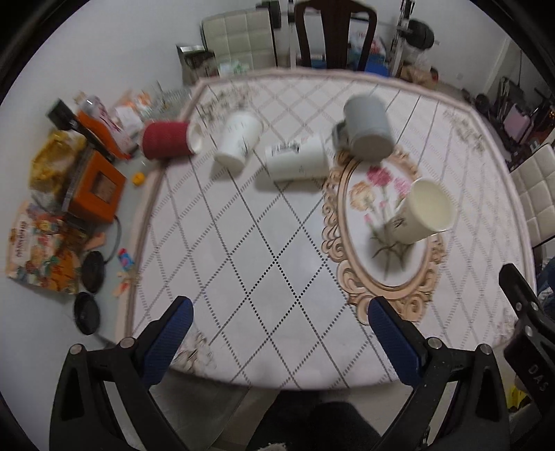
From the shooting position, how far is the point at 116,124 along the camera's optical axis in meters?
0.370

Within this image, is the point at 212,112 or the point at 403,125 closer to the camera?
the point at 403,125

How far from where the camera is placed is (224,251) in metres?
0.311

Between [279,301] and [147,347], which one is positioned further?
[279,301]

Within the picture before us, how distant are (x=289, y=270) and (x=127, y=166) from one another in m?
0.460

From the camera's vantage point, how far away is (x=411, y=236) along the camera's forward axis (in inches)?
10.13

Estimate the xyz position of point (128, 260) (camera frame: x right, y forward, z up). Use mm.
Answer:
(-276, 317, -46)

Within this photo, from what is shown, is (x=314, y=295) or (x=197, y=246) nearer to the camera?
(x=314, y=295)

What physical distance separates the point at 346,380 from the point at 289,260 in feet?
0.635

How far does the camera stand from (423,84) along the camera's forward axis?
50.30 inches

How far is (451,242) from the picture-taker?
0.281m

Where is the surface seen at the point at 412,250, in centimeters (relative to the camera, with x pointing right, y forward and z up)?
(20.8, 28.5, -2.4)

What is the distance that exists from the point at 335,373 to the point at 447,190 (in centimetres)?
38.1

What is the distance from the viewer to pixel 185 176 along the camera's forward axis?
368 mm

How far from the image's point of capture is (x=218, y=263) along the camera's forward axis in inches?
12.06

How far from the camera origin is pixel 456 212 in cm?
29.8

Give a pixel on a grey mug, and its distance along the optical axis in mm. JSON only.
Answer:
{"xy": [369, 128], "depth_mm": 278}

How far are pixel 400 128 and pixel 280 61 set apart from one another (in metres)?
1.543
